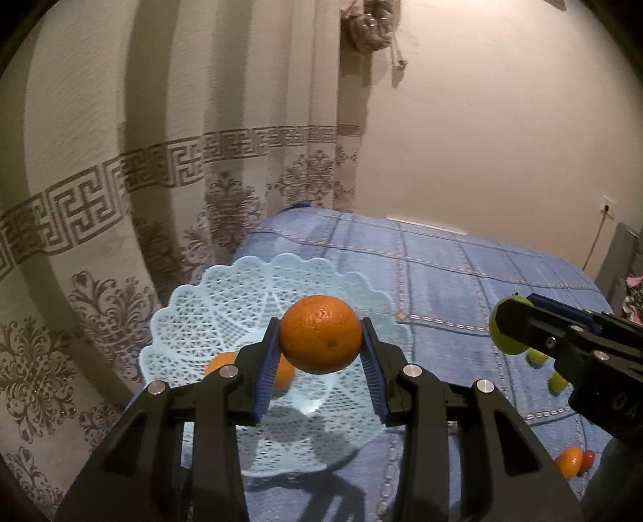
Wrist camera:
[request] Which of these is closer to the viewer: point (389,157) or the held orange @ (320,333)?
A) the held orange @ (320,333) B) point (389,157)
[reply] A
[request] Which of these is closer to the viewer: point (146,374) or point (324,279)?
A) point (146,374) B) point (324,279)
[reply] A
[request] Which of these is closer to the viewer: point (142,219) or point (175,354)?
A) point (142,219) B) point (175,354)
[reply] B
[request] Which of these is closer to the viewer: point (249,359) or point (299,390)?
A) point (299,390) B) point (249,359)
[reply] B
[request] distance the held orange @ (320,333) and point (249,359)
A) 1.8 cm B) 3.1 cm
[reply] B
[request] If you measured straight from point (389,157) to point (175,354) with a ruler, what would you get?
A) 108.0 cm B) 37.3 cm C) 63.5 cm D) 21.9 cm
[reply] A
